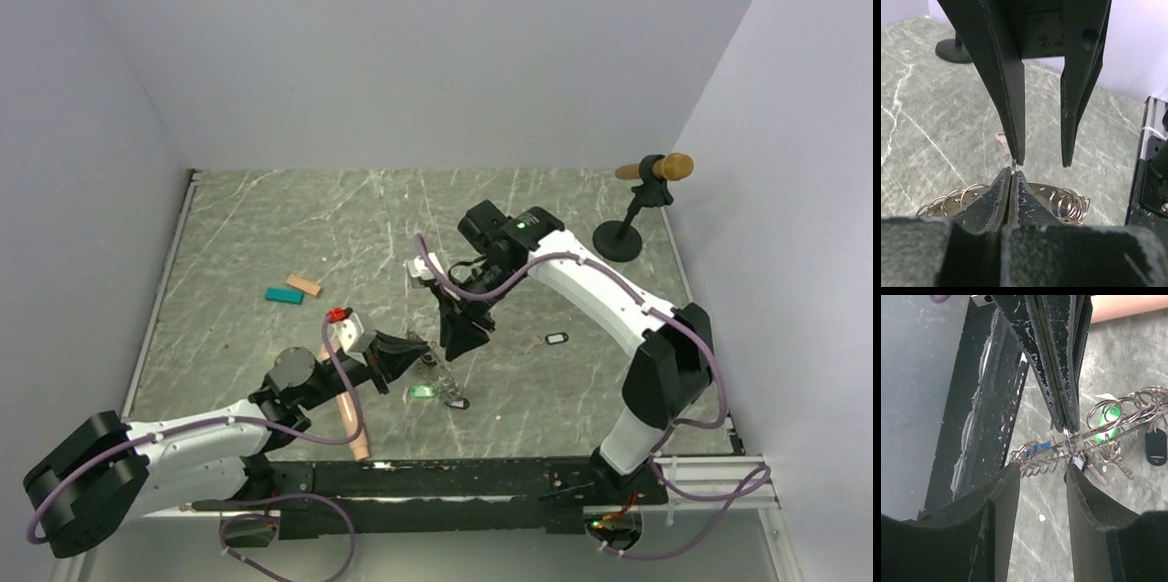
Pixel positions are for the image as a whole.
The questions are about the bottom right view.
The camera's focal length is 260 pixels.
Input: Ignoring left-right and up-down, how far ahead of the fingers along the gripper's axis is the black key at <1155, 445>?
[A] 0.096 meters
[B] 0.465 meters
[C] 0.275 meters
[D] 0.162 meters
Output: [A]
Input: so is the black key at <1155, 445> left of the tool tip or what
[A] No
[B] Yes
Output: [A]
